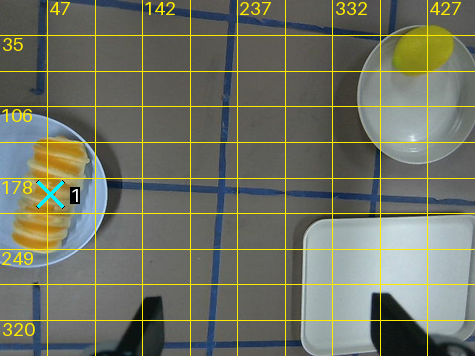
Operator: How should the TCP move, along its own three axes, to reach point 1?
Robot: Left: 24.4 cm; up: 0.8 cm; forward: 26.5 cm
